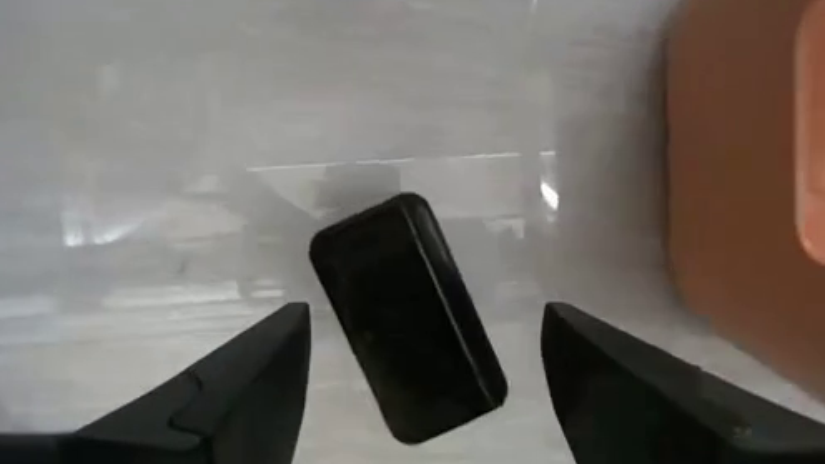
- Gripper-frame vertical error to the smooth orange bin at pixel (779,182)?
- Up: 2.1 centimeters.
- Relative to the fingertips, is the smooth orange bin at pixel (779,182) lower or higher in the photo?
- Higher.
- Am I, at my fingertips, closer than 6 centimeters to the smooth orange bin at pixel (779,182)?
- No.
